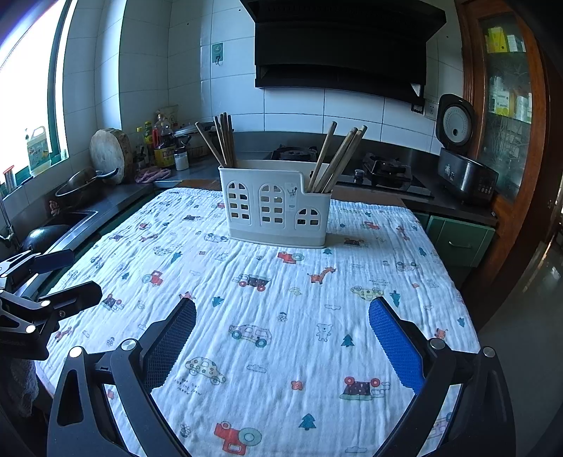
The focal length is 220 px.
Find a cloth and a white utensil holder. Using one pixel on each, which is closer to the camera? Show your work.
Cloth: pixel (147, 175), depth ≈ 80.1 cm
White utensil holder: pixel (268, 207), depth ≈ 36.3 cm
Compare the depths: 36.3 < 80.1
Answer: white utensil holder
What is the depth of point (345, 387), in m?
0.18
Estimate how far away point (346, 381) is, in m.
0.19
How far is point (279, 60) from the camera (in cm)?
80.5
